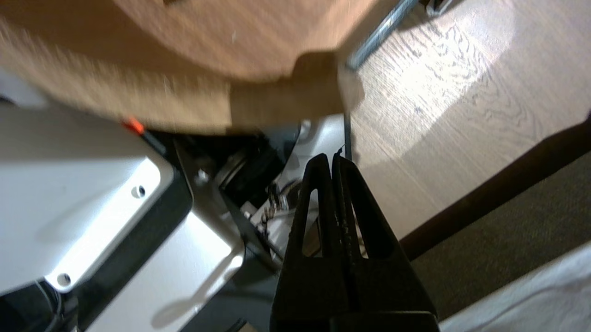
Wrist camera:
Can you see whether the point at 166,286 or the point at 367,138 is farther from the camera?
the point at 367,138
Can you tell how far the point at 119,292 is from the camera?
~23.4 cm
Would the point at 215,269 be more than 10 cm from the camera in this shot? Answer yes or no.
yes
